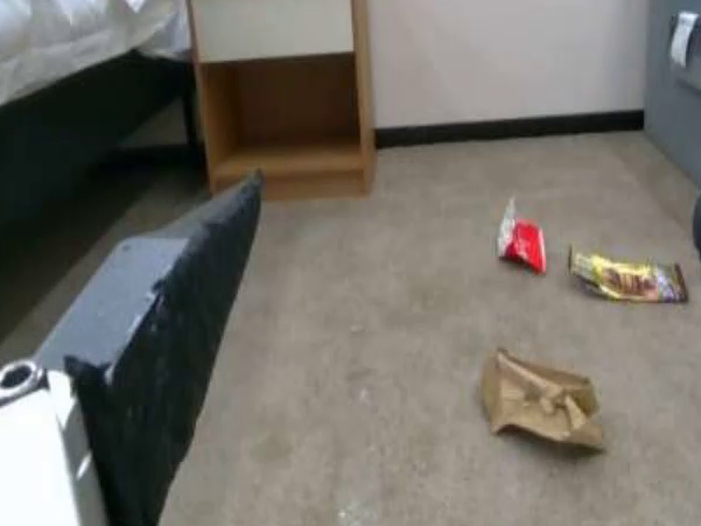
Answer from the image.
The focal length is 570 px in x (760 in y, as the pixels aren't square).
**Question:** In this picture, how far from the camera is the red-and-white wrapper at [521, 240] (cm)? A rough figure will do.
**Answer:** about 111 centimeters

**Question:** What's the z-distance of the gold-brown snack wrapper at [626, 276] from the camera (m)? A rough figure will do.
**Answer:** about 0.98 meters

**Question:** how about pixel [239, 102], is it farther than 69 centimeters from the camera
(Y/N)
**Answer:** Y

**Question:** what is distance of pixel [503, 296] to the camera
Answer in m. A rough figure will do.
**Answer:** about 1.02 meters

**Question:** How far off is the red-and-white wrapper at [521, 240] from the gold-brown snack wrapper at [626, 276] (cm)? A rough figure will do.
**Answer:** about 21 centimeters

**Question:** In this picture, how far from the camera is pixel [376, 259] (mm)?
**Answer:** about 1188 millimeters

